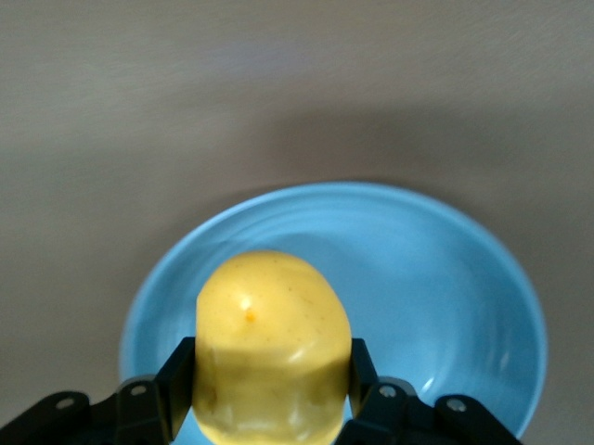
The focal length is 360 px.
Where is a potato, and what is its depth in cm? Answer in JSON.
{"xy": [272, 348], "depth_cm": 12.5}
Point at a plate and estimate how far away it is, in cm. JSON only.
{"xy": [445, 297], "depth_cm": 18.1}
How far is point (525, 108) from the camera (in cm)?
16.0
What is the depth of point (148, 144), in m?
0.169
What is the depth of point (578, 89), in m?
0.157
